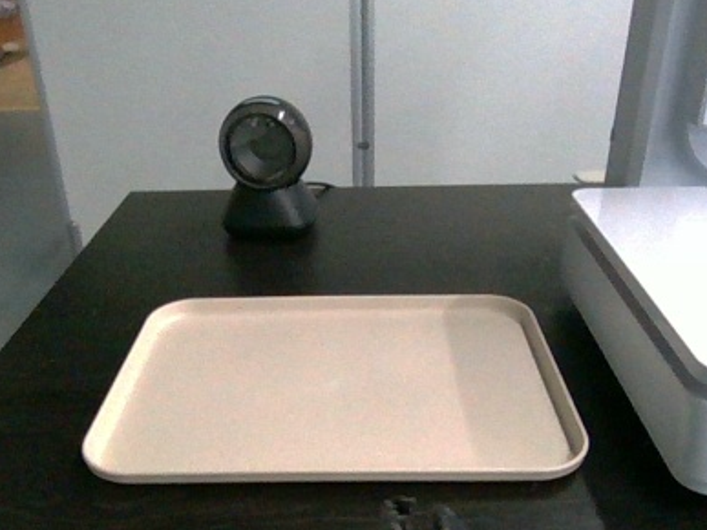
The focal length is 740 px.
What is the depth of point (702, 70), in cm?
59.8
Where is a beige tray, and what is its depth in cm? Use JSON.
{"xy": [232, 386], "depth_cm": 51.6}
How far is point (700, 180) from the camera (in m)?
0.66
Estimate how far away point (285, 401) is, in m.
0.50
